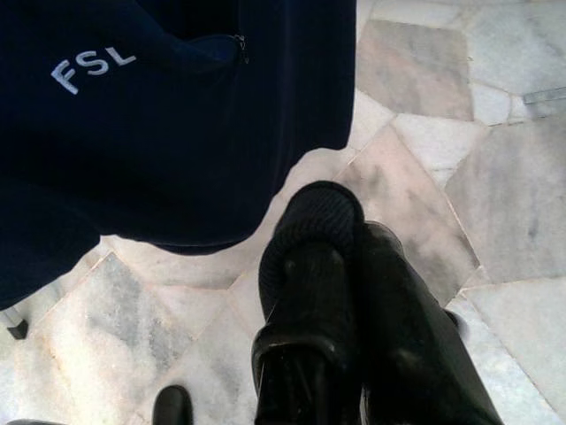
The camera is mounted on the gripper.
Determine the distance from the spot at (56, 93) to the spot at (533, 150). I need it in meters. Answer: around 0.841 meters
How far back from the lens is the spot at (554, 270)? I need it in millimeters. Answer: around 648 millimeters
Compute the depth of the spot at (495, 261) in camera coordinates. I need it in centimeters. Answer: around 66.4 centimeters
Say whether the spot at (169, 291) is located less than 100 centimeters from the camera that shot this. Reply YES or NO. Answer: YES
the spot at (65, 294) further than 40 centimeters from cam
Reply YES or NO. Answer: YES
